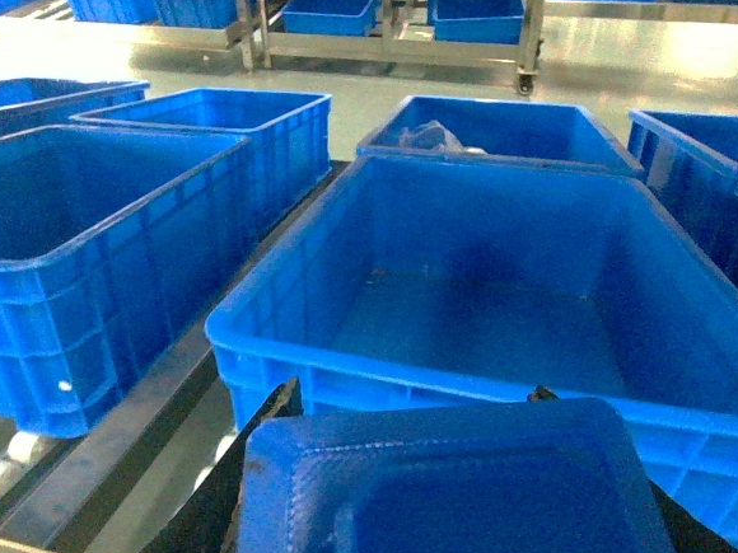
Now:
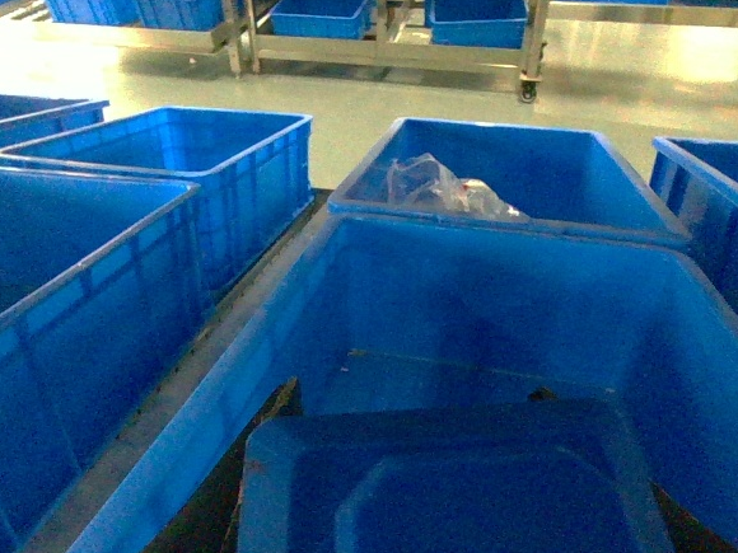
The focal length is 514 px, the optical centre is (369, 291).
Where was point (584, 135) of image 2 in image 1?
[570, 108]
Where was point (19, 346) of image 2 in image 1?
[142, 228]
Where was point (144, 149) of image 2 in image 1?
[184, 123]
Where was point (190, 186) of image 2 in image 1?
[243, 137]
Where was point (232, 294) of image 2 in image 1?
[270, 236]
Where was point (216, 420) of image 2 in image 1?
[298, 256]
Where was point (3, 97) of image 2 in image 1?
[53, 81]
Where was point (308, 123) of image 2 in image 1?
[328, 101]
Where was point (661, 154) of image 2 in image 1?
[635, 123]
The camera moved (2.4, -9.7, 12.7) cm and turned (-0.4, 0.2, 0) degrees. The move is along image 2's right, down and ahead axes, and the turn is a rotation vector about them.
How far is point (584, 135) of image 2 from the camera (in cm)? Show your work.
Match in image 1: (570, 108)
Lens distortion: small
With the camera's turn undone = (570, 108) rotated by (0.4, -0.2, 0) degrees = (568, 104)
Shift in y = 104 - 135 = -31 px
Pixels from centre = 104 - 291 = -187 px
Depth = (focal length * move down - pixels from centre * move ahead) / shift = (514 * (-9.7) - (-187) * 12.7) / (-31) = (-4985.8 - (-2374.9)) / (-31) = -2610.9 / (-31) = 84.2 cm
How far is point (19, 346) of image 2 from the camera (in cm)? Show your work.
Match in image 1: (142, 228)
Lens distortion: small
With the camera's turn undone = (142, 228) rotated by (0.4, -0.2, 0) degrees = (140, 224)
Shift in y = 224 - 346 = -122 px
Pixels from centre = 224 - 291 = -67 px
Depth = (focal length * move down - pixels from centre * move ahead) / shift = (514 * (-9.7) - (-67) * 12.7) / (-122) = (-4985.8 - (-850.9)) / (-122) = -4134.9 / (-122) = 33.9 cm
